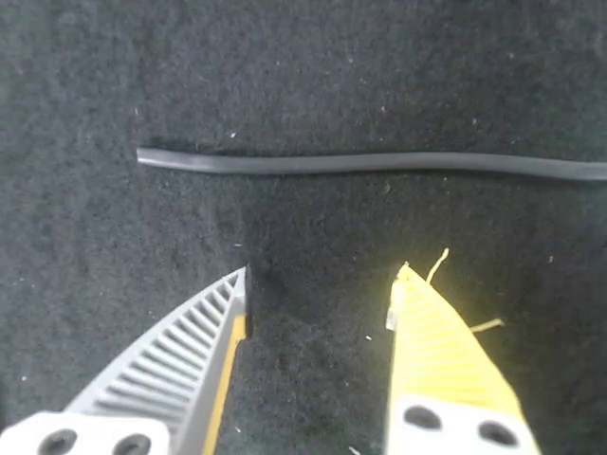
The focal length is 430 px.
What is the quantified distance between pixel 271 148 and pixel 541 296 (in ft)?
0.303

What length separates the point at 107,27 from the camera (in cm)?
11.5

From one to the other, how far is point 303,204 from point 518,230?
0.209 ft

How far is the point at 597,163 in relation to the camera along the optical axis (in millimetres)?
124

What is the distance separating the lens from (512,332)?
0.437 feet

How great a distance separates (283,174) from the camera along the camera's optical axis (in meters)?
0.123

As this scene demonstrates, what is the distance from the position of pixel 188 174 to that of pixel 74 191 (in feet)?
0.107

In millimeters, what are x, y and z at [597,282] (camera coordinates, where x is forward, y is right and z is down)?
(131, 93, 18)

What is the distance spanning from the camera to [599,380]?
137 mm

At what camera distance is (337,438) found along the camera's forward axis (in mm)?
139

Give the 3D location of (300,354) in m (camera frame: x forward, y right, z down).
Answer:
(0.134, 0.002, 0.041)

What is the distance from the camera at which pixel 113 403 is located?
72 millimetres

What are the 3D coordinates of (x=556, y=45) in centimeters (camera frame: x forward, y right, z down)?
(11.8, 7.2, -4.8)

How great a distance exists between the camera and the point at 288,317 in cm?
13.1

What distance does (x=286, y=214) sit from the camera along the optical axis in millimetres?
125

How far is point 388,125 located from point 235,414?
0.328 ft

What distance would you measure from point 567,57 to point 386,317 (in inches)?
3.49

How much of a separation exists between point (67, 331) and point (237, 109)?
8.4 cm
